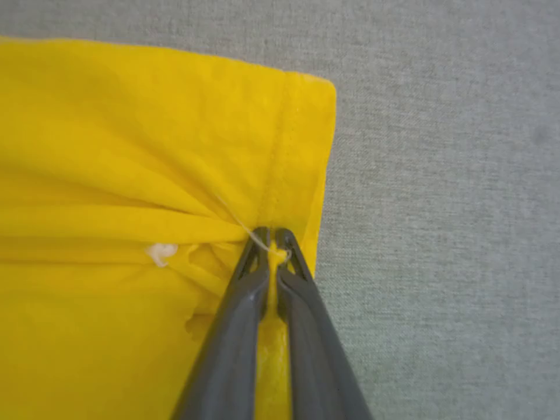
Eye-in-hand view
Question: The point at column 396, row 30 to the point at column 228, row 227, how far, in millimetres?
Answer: 107

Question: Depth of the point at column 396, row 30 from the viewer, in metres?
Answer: 0.121

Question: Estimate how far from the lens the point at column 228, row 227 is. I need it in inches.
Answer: 3.7

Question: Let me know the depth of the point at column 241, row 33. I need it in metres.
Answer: 0.110

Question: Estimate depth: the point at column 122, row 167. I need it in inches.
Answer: 3.6

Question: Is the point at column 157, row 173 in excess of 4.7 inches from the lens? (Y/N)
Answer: N.

